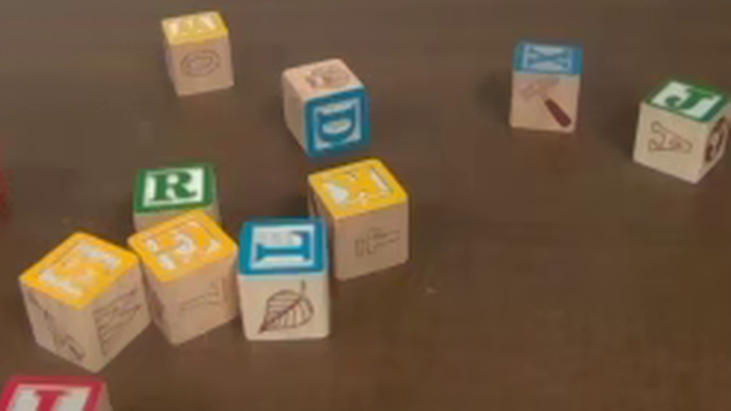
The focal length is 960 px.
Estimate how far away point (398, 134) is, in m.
0.457
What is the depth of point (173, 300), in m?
0.333
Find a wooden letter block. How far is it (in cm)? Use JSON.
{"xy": [87, 306], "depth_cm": 31.9}
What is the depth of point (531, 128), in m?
0.455
